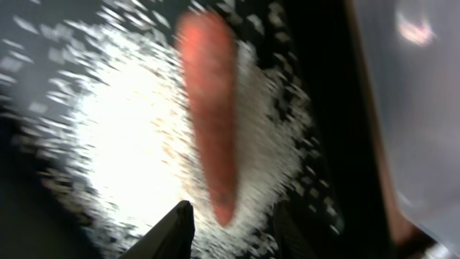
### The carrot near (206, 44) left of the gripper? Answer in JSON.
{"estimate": true}

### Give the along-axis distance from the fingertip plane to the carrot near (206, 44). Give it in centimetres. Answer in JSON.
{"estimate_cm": 4.0}

